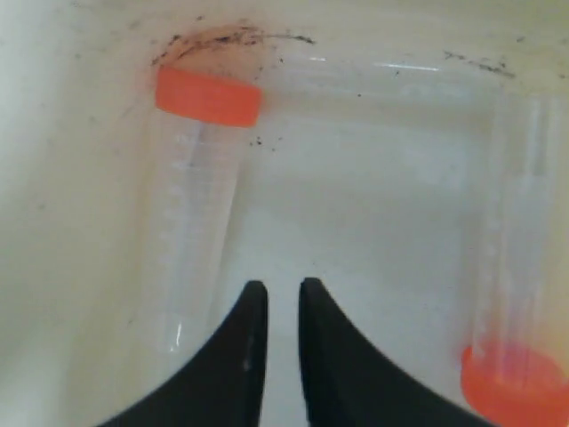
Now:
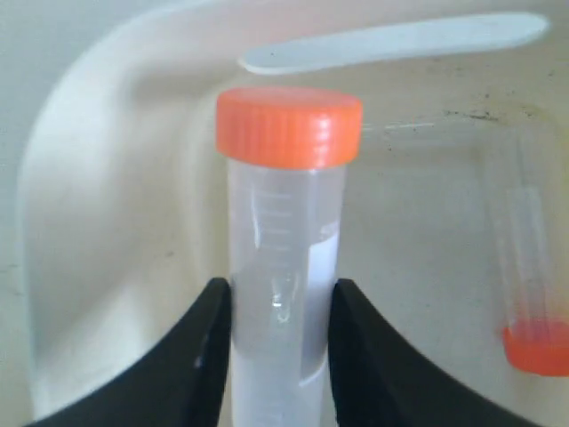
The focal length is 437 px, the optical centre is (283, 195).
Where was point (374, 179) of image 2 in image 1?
[273, 135]
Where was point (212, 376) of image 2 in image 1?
on the gripper
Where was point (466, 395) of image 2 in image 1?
on the gripper
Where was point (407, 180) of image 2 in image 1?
[316, 135]
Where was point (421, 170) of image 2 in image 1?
[335, 121]
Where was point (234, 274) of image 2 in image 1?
moved
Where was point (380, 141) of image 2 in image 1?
[277, 82]
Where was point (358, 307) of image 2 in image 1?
on the gripper
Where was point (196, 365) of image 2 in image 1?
on the gripper
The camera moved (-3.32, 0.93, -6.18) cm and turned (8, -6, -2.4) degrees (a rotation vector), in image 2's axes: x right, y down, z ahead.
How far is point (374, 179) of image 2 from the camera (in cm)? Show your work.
Same point in image 1: (273, 135)
Lens distortion: small
Corrected for the turn = (273, 135) rotated by (-8, 6, 2.4) degrees = (320, 197)
Parallax in x = 320 - 374 = -54 px
Pixels from centre = 320 - 283 = 37 px
Depth = (focal length * move right - pixels from centre * move ahead) / parallax = (437 * (-3.32) - 37 * (-6.18)) / (-54) = (-1450.84 - (-228.66)) / (-54) = -1222.18 / (-54) = 22.6 cm
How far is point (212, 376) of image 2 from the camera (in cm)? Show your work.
Same point in image 1: it moves with the camera, so can't triangulate
Estimated depth ~ 8.7 cm
